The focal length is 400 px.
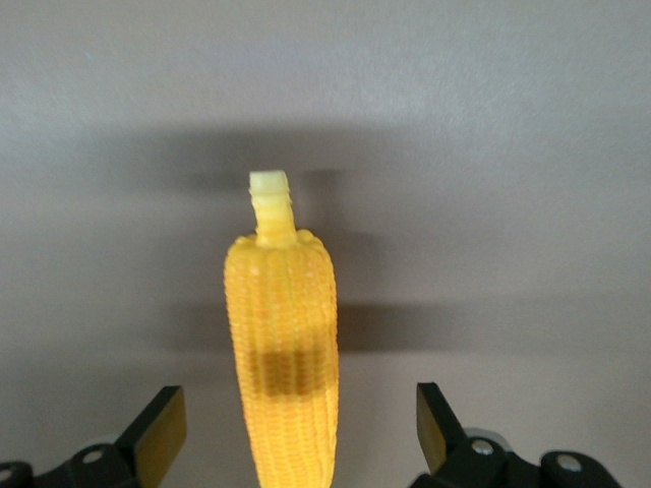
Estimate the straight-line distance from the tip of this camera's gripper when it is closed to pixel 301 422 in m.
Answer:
0.032

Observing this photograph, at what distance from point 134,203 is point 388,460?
20.5 cm

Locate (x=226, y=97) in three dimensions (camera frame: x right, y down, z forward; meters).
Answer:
(-0.047, -0.069, 0.182)

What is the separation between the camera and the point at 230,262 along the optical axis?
0.178 m

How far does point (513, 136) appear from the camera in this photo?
0.180m

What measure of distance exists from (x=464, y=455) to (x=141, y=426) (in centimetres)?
9.3

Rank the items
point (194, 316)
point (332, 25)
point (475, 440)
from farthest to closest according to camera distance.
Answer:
point (194, 316)
point (332, 25)
point (475, 440)

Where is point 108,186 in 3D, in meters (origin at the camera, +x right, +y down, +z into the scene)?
(-0.111, -0.030, 0.198)

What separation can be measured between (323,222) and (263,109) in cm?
6.0

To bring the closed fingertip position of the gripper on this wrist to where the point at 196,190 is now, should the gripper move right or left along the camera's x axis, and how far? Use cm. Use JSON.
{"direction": "left", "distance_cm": 5.5}

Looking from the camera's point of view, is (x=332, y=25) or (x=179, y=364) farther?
(x=179, y=364)

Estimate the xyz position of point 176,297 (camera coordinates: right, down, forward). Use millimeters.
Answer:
(-82, 28, 213)

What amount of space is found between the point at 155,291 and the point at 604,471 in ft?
0.662

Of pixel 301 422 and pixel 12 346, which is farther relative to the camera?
pixel 12 346

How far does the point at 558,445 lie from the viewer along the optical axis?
22.7 cm

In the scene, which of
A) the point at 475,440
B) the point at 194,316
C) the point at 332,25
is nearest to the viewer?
the point at 475,440

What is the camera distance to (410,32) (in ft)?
0.558

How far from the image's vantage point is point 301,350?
0.575ft

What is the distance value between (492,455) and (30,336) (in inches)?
9.79

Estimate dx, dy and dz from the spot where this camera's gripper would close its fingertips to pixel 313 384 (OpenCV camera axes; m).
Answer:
(0.004, 0.005, 0.018)

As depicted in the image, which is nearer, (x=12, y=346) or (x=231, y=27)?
(x=231, y=27)

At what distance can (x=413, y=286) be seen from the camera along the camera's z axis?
0.204 metres

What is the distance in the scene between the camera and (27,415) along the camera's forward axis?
0.242 meters

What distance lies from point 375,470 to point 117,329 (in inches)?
6.86

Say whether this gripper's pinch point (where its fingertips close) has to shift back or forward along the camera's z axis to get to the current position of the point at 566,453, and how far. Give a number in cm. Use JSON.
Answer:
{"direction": "back", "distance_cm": 6.7}

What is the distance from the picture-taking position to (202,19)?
0.569ft

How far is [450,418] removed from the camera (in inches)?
4.73
